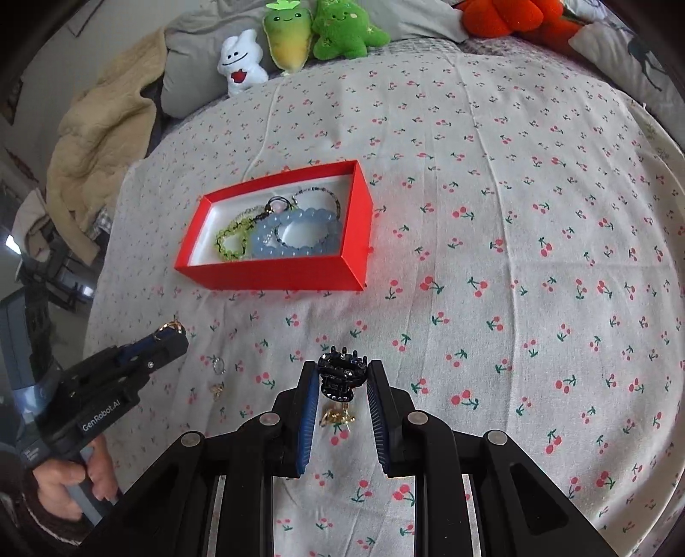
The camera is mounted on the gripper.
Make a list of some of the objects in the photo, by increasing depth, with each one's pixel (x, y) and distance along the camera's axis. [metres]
red box: [346, 270], 0.180 m
blue bead bracelet: [265, 242], 0.210 m
silver ring: [218, 364], 0.225 m

